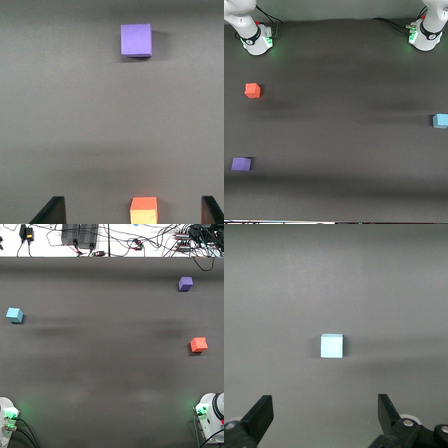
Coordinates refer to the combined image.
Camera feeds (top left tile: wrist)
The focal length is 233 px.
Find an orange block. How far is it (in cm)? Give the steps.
Position in the image: (143, 215)
Opposite edges: (130, 215), (157, 215)
Size in pixels = 157 - 130 = 27 px
Physical size: about 6.5 cm
Distance = focal length * physical size / size in pixels = 233 * 6.5 / 27 = 56.1 cm
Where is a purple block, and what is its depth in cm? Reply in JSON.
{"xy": [136, 39], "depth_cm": 48.3}
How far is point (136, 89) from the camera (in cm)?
55.7
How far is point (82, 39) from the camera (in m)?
0.549
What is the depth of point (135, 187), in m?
0.598
